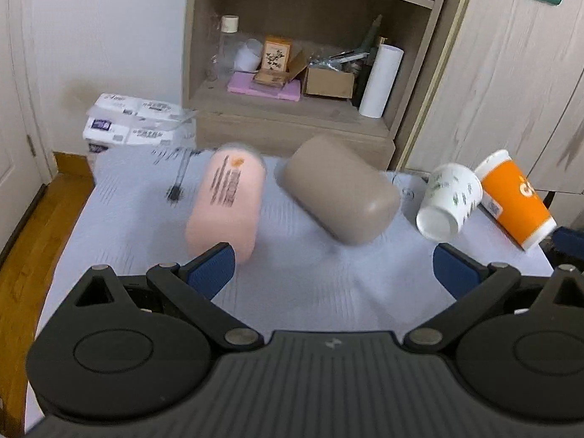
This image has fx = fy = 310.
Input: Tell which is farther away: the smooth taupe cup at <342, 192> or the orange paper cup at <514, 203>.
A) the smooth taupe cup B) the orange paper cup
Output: B) the orange paper cup
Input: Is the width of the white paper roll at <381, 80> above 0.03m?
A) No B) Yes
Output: B) Yes
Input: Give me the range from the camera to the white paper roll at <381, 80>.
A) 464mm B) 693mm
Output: B) 693mm
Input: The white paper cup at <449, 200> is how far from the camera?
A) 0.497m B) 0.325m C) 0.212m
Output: B) 0.325m
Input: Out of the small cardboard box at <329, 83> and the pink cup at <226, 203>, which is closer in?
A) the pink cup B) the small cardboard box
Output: A) the pink cup
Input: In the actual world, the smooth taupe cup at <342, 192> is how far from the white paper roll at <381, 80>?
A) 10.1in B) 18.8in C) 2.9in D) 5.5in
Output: B) 18.8in
